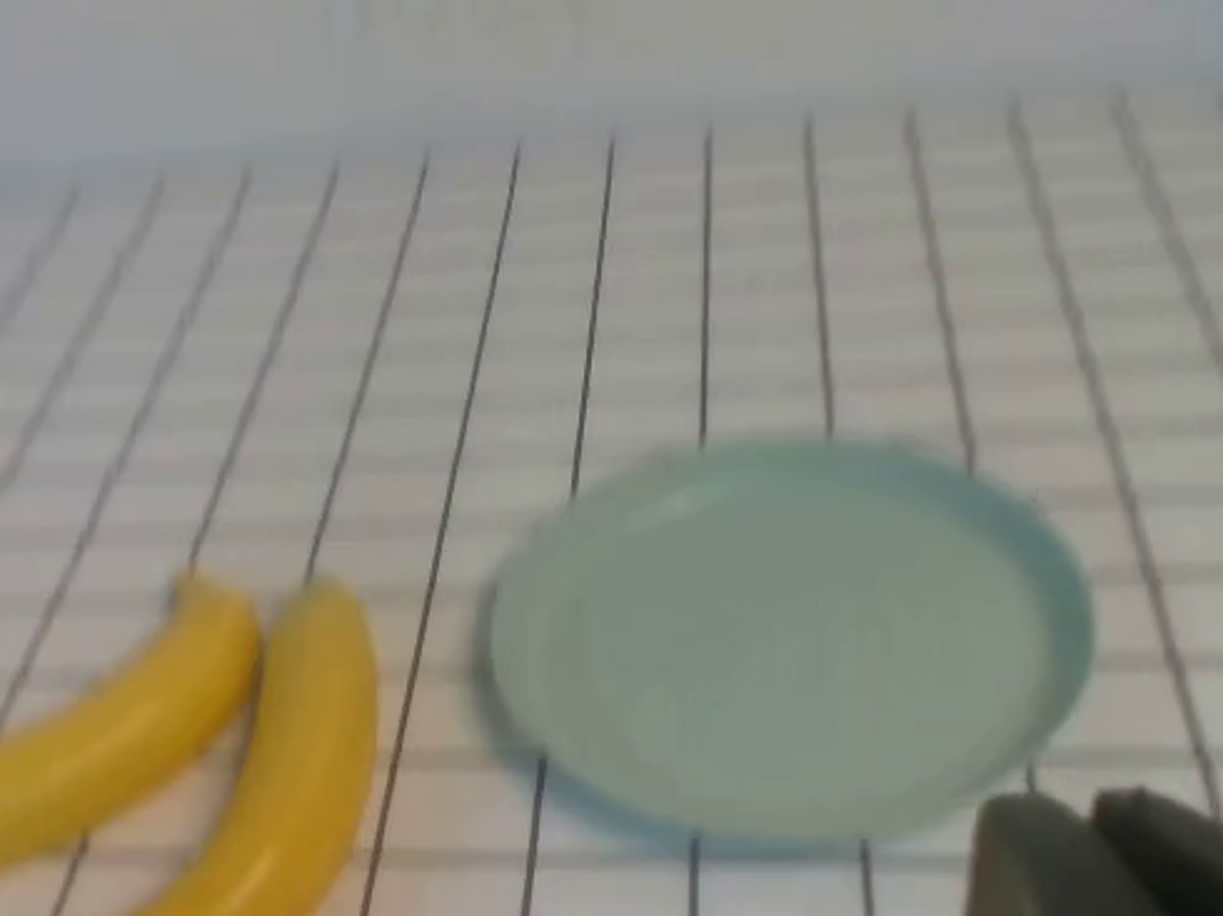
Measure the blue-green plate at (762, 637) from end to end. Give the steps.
Physical size: about 18.4 cm
Edge pixels: (492, 641), (1091, 641)
Size in the image = 1091 - 492 = 599 px
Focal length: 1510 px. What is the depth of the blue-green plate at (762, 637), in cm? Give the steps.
Distance = focal length * physical size / size in the image = 1510 * 18.4 / 599 = 46.4 cm
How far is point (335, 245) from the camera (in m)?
0.736
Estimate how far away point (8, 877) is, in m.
0.476
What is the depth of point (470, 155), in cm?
77.8
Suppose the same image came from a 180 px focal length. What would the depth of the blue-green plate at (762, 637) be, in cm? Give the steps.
Distance = focal length * physical size / size in the image = 180 * 18.4 / 599 = 5.5 cm
